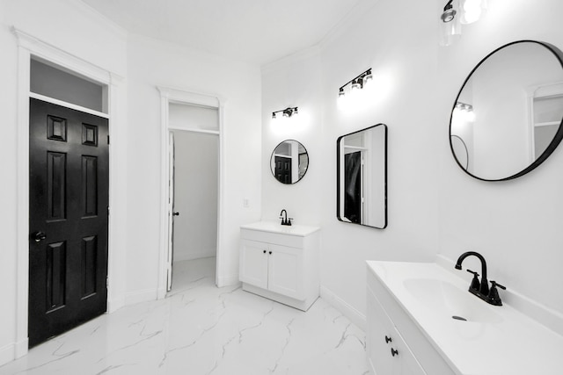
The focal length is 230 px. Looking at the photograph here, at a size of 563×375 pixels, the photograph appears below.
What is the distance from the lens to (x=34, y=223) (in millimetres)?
1889

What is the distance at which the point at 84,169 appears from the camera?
2.24 metres

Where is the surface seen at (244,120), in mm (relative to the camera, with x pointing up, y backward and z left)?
(924, -3236, 505)

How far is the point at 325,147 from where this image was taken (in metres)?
2.73

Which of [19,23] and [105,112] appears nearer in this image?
[19,23]

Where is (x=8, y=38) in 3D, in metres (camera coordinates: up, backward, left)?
(1.11, -1.74, 2.03)

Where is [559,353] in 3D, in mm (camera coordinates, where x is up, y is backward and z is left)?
(-518, -729, -868)

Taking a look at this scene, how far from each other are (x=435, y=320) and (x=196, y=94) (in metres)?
3.11

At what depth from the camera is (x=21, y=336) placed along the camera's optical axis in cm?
179

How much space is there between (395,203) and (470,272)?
0.74m

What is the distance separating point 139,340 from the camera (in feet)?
6.51

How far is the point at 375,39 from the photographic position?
2.04 m

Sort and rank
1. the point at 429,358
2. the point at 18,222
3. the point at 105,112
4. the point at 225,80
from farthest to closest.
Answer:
the point at 225,80 → the point at 105,112 → the point at 18,222 → the point at 429,358

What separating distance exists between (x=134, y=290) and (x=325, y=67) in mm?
3342

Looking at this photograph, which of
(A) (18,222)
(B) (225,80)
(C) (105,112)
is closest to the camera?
(A) (18,222)

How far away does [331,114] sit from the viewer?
264cm

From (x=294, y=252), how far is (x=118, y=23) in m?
3.04

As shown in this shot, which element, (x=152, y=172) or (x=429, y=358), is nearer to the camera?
(x=429, y=358)

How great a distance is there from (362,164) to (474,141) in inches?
37.4

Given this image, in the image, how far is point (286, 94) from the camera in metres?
3.10

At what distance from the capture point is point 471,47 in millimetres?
1277

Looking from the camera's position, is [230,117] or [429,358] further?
[230,117]

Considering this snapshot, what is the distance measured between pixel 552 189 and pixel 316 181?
2028 mm
